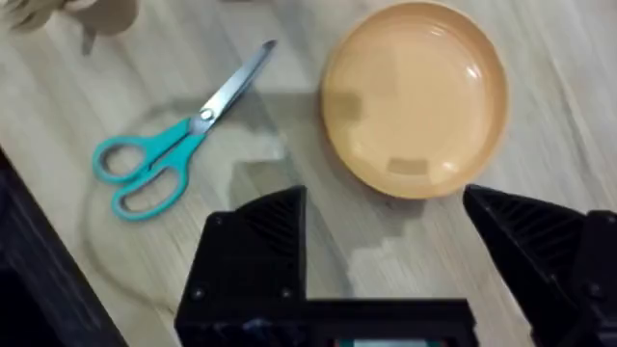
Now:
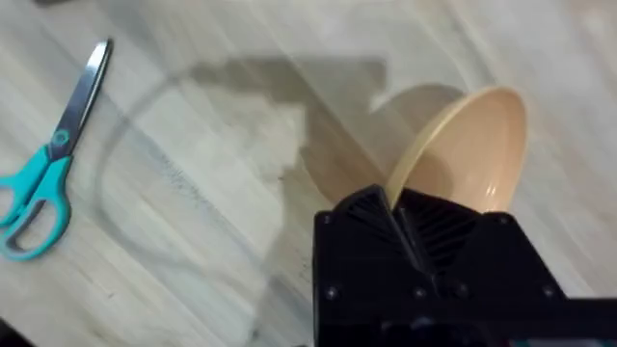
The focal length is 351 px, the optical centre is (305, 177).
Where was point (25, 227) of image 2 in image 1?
[140, 190]
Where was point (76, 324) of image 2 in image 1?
[153, 295]
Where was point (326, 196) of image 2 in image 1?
[419, 230]
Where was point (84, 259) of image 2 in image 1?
[182, 234]
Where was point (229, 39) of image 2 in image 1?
[375, 70]
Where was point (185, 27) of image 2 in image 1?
[341, 50]
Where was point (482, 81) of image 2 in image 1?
[575, 164]
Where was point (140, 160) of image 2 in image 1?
[265, 154]
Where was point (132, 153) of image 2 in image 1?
[260, 147]
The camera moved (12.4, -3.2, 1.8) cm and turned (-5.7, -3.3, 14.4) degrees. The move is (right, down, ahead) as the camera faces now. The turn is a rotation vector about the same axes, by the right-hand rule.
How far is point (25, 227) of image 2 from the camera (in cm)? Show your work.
In image 1: (140, 190)
Lens distortion: small
Corrected for the turn = (140, 190) rotated by (5.7, 3.3, -14.4) degrees = (168, 193)
Disparity in x = 168 - 25 = 143 px
Pixels from centre = 168 - 305 = -137 px
Depth = (focal length · move right - pixels from centre · move ahead) / disparity = (351 · 12.4 - (-137) · 1.8) / 143 = (4352.4 - (-246.6)) / 143 = 4599 / 143 = 32.2 cm
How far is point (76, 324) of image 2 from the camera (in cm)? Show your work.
In image 1: (153, 295)
Lens distortion: small
Corrected for the turn = (153, 295) rotated by (5.7, 3.3, -14.4) degrees = (208, 285)
Disparity in x = 208 - 76 = 132 px
Pixels from centre = 208 - 305 = -97 px
Depth = (focal length · move right - pixels from centre · move ahead) / disparity = (351 · 12.4 - (-97) · 1.8) / 132 = (4352.4 - (-174.6)) / 132 = 4527 / 132 = 34.3 cm
